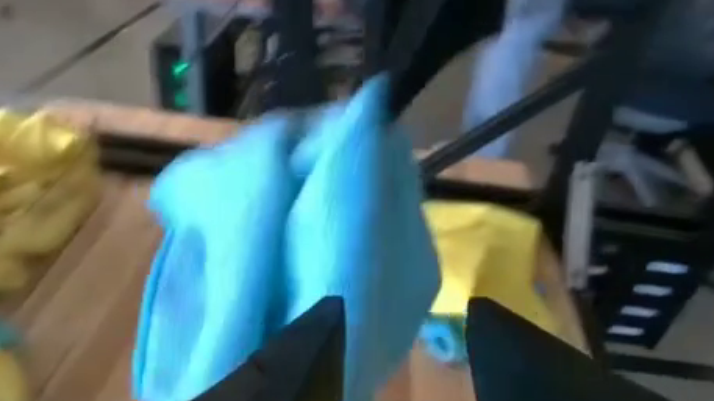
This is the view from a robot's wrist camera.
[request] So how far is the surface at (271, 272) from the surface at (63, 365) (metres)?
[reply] 0.371
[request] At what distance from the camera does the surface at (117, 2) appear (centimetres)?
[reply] 427.6
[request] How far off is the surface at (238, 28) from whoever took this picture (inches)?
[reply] 70.9
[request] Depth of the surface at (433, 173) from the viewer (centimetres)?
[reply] 67.0
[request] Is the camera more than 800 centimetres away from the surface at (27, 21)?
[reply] no
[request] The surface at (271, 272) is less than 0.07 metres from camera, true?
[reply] no
